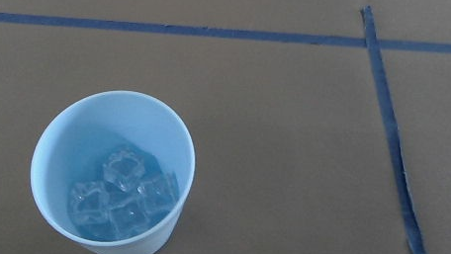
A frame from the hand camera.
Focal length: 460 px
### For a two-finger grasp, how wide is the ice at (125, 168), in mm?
Probably around 22 millimeters.

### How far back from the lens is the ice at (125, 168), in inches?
I'd estimate 10.6 inches.

